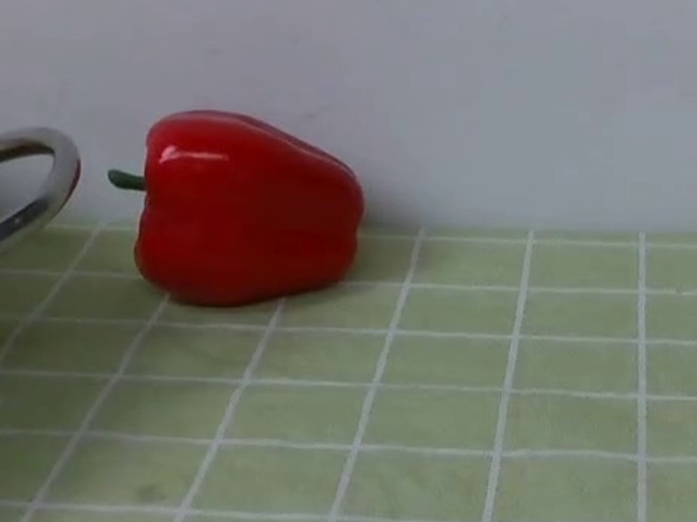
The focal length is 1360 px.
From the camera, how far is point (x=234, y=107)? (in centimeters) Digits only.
56.6
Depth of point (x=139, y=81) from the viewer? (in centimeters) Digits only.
56.8
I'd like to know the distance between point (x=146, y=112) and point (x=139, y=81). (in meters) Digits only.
0.013
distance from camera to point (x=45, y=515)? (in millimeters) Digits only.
417
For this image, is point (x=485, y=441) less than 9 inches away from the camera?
No
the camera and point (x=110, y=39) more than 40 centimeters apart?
Yes
